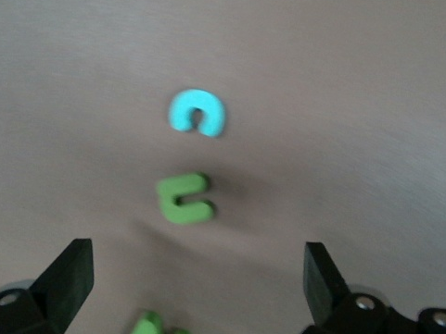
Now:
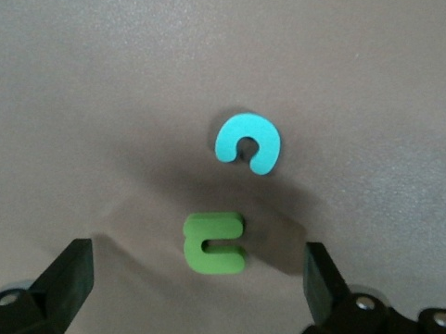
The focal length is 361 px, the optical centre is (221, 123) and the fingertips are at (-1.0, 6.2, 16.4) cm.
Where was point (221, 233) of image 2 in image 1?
[188, 189]
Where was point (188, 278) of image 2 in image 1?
[168, 231]
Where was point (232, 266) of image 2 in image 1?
[202, 215]
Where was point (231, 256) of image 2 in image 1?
[200, 207]
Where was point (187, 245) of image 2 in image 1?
[161, 202]
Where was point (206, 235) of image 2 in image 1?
[175, 191]
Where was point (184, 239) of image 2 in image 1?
[157, 197]
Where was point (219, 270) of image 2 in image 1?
[192, 219]
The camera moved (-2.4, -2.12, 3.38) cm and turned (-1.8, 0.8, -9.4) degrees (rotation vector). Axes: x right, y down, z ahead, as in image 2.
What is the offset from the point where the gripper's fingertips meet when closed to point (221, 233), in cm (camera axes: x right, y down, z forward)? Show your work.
Match in image 1: (188, 189)
Lens distortion: small
With the camera's turn undone = (188, 189) rotated by (1.8, -0.8, 9.4) degrees = (174, 171)
Shift in y = 171 - 233 = -62 px
Pixels from centre = 171 - 123 = 48 px
Depth = (focal length · move down - pixels from centre · move ahead) / shift = (361 · (-2.12) - 48 · 3.38) / (-62) = (-765.32 - 162.24) / (-62) = -927.56 / (-62) = 15.0 cm
Right of the camera = (x - centre x) · depth / focal length = (221 - 221) · 15.0 / 361 = 0.0 cm
Down from the camera = (y - centre y) · depth / focal length = (233 - 123) · 15.0 / 361 = 4.6 cm
Offset = (right, down, depth) - fingertips = (0.0, 4.6, 15.0) - (-1.0, 6.2, 16.4) = (1.0, -1.6, -1.4) cm
Between the fingers? maybe
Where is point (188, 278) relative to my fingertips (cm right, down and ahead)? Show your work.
Match in image 1: (168, 231)
Lens distortion: small
With the camera's turn undone = (168, 231) rotated by (1.8, -0.8, 9.4) degrees = (147, 209)
Shift in y = 209 - 278 = -69 px
Pixels from centre = 209 - 123 = 86 px
Depth = (focal length · move down - pixels from centre · move ahead) / shift = (361 · (-2.12) - 86 · 3.38) / (-69) = (-765.32 - 290.68) / (-69) = -1056 / (-69) = 15.3 cm
Right of the camera = (x - centre x) · depth / focal length = (188 - 221) · 15.3 / 361 = -1.4 cm
Down from the camera = (y - centre y) · depth / focal length = (278 - 123) · 15.3 / 361 = 6.6 cm
Offset = (right, down, depth) - fingertips = (-1.4, 6.6, 15.3) - (-1.0, 6.2, 16.4) = (-0.4, 0.4, -1.1) cm
Between the fingers? yes
